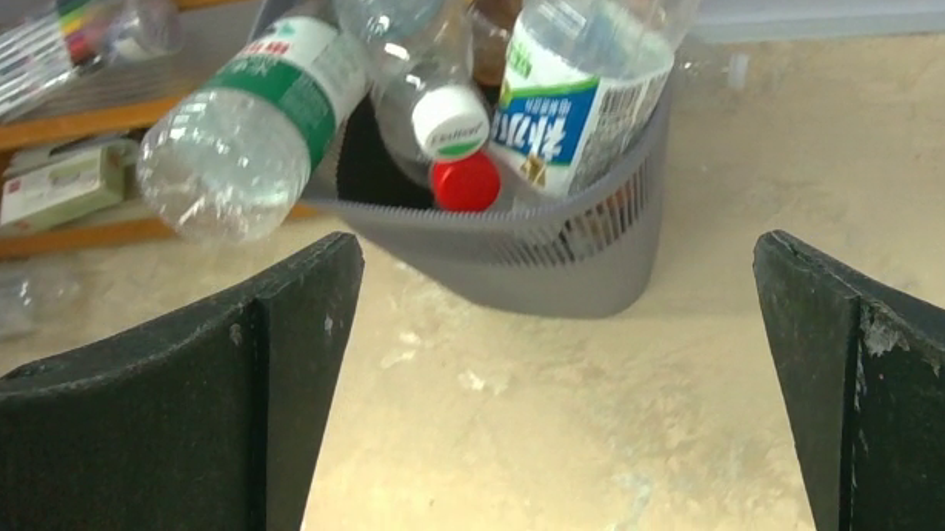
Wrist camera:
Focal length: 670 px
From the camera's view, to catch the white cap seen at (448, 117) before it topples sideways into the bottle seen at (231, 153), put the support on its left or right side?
Left
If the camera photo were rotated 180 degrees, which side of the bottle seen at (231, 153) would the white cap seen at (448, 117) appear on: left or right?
Left
